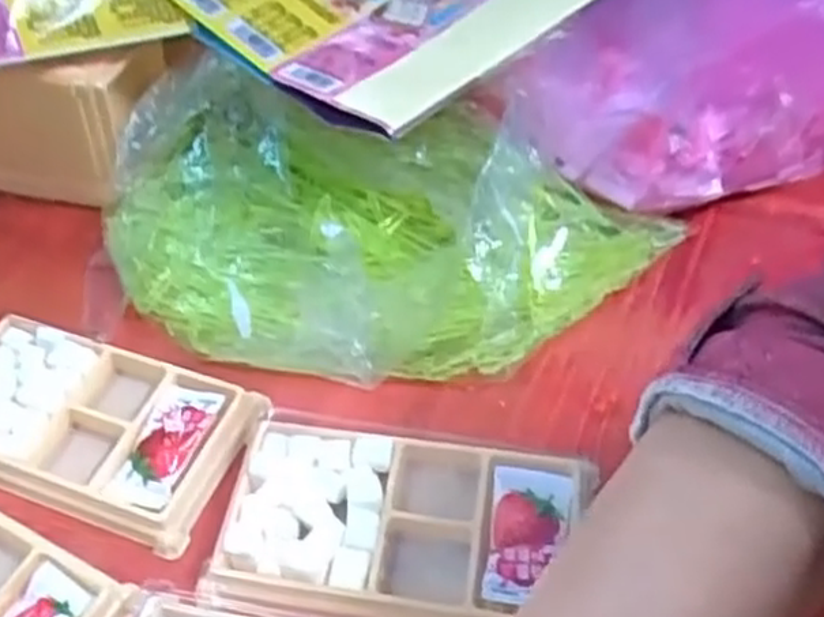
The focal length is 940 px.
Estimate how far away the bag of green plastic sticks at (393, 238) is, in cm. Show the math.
Edge pixels: (126, 132), (684, 239)
Physical size: about 25.2 cm
Size in pixels = sqrt((684 - 126)^2 + (239 - 132)^2) = 568 px
Depth = focal length * physical size / size in pixels = 940 * 25.2 / 568 = 41.7 cm
